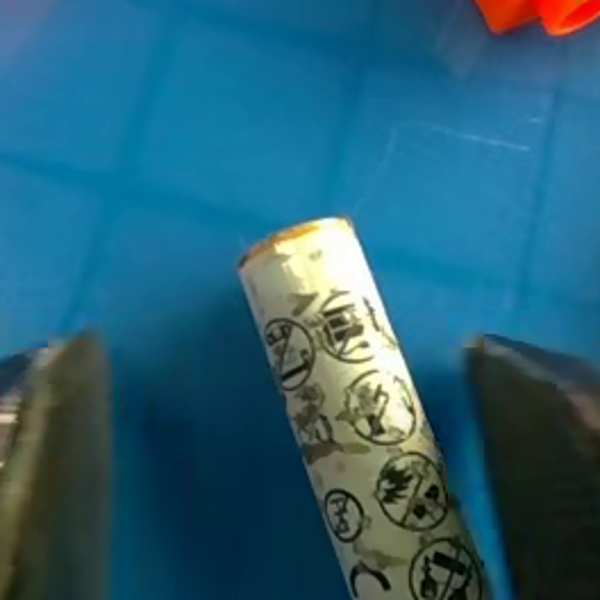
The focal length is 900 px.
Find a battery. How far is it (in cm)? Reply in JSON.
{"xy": [373, 451], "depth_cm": 8.8}
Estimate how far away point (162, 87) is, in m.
0.114
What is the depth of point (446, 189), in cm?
11.0
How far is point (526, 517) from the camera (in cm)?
9.0
